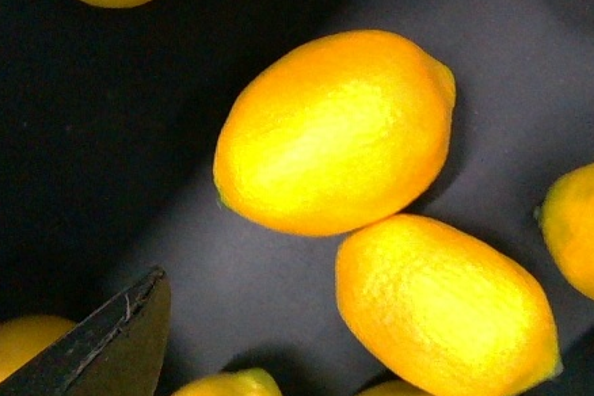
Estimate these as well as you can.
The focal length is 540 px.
Q: Is the small yellow fruit located at column 438, row 304 over 3.7 centimeters wide?
1) No
2) Yes
A: 2
Q: Picture the camera frozen in place: which way must the small yellow fruit located at column 438, row 304 move to reach the horizontal centre of the image?
1) right
2) left
A: 2
